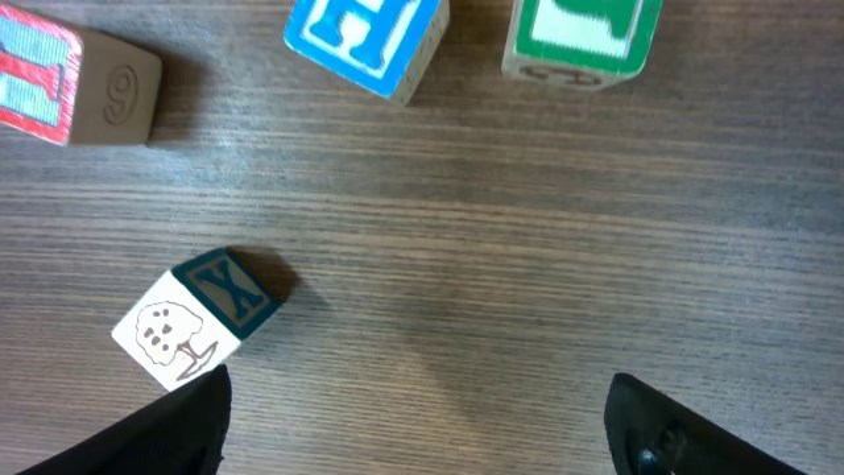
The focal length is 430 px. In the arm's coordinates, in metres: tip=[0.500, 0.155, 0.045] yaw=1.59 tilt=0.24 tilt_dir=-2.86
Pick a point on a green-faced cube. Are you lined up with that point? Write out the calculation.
Green-faced cube: pixel (578, 40)
Spot straight below the gripper: (428, 307)
Offset right in the picture ≈ 0.035 m
Offset up in the picture ≈ 0.077 m
Picture right, in the arm's axes = (cos(yaw), sin(yaw)) = (cos(1.59), sin(1.59)) = (-0.019, 1.000)
Picture up, in the arm's axes = (-sin(yaw), cos(yaw)) = (-1.000, -0.019)
Move = offset right · picture right + offset up · picture up = 0.035 · (-0.019, 1.000) + 0.077 · (-1.000, -0.019) = (-0.078, 0.034) m
Goal = tip + move = (0.500, 0.155) + (-0.078, 0.034) = (0.422, 0.189) m
Distance to move = √((-0.078)² + 0.034²) = 0.085 m
Lined up (within 0.02 m)? 0.085 ≥ 0.02, so no
